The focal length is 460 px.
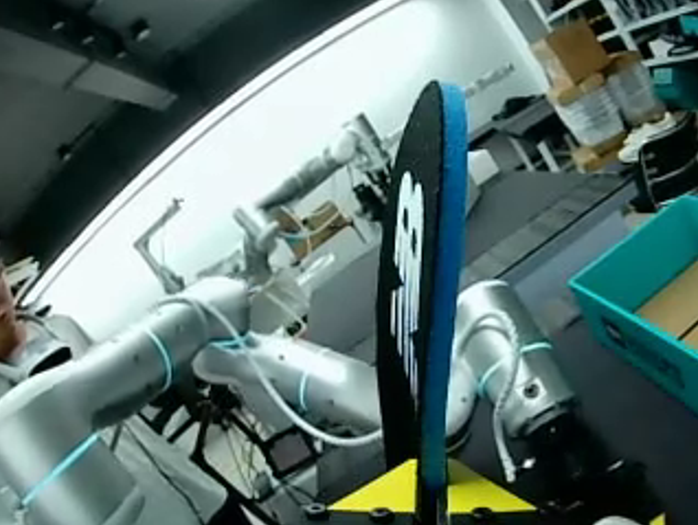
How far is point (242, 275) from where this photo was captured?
5.977 feet

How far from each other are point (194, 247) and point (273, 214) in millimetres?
3473

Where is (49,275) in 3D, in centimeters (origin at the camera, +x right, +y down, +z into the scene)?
(-365.8, 8.7, 473.1)

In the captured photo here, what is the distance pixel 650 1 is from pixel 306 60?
10.829 feet

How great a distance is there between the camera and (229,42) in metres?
4.375

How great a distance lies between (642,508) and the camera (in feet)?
1.311

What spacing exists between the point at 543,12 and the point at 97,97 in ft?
15.480

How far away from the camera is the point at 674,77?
9.213 feet

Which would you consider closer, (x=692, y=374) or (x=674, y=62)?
(x=692, y=374)

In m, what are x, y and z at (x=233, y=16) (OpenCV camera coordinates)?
(-1.316, -2.580, 4.305)

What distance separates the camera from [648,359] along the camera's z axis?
0.543 m

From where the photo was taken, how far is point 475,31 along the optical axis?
173.01 inches

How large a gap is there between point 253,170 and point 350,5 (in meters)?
1.983

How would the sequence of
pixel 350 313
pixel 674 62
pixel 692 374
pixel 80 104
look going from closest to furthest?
pixel 692 374, pixel 350 313, pixel 674 62, pixel 80 104

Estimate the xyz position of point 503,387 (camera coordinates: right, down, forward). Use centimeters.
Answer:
(17.0, 14.0, 47.9)

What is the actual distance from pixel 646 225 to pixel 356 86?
4.219 metres

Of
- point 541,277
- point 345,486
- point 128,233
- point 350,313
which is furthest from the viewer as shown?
point 128,233

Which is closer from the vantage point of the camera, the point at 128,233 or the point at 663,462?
the point at 663,462

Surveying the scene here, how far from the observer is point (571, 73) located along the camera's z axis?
7.689 ft

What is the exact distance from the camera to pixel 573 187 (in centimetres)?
151.1

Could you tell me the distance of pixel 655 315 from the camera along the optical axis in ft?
2.228

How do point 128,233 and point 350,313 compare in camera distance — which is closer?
point 350,313

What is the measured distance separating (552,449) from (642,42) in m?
4.138
